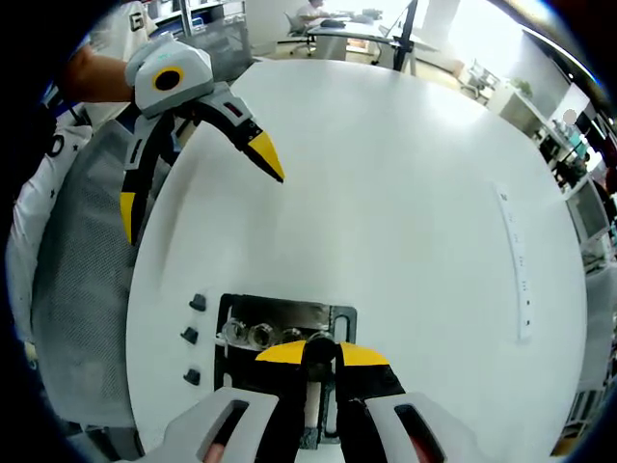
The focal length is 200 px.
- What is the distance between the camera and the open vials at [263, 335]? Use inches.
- approx. 5.5 inches
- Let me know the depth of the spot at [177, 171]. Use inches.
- approx. 10.2 inches
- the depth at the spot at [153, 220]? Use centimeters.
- approx. 22.6 centimeters
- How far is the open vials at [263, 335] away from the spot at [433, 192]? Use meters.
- approx. 0.280 meters
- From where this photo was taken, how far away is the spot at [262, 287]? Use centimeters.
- approx. 20.2 centimeters
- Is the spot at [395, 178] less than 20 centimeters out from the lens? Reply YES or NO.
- NO
